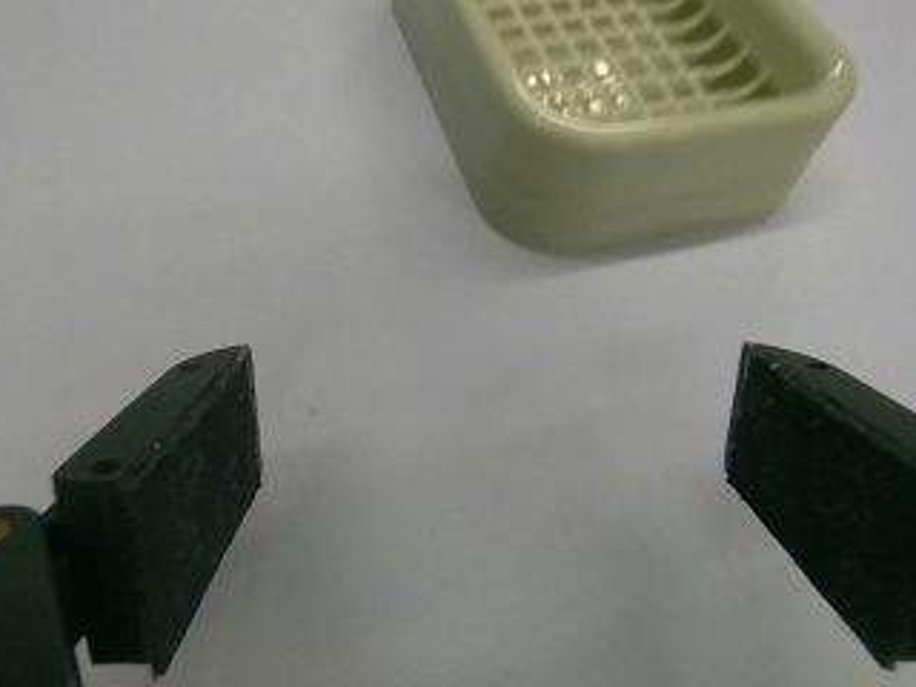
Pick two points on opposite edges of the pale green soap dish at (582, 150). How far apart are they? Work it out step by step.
True size ≈ 8.8 cm
Opposite edges: (445, 125), (828, 125)
Size in the image = 828 − 445 = 383 px
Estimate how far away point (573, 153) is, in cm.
12.5
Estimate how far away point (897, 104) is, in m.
0.186
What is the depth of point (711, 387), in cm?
13.2
